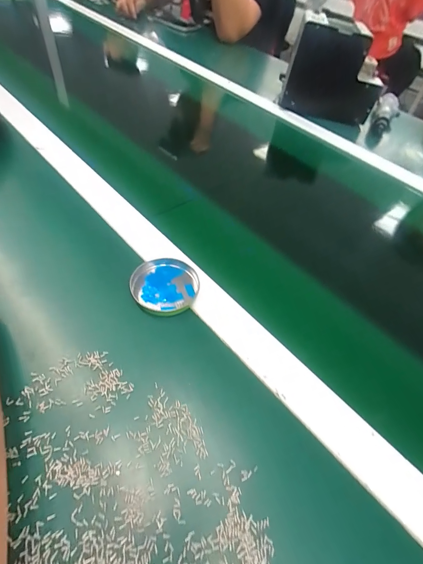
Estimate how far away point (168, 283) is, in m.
0.301
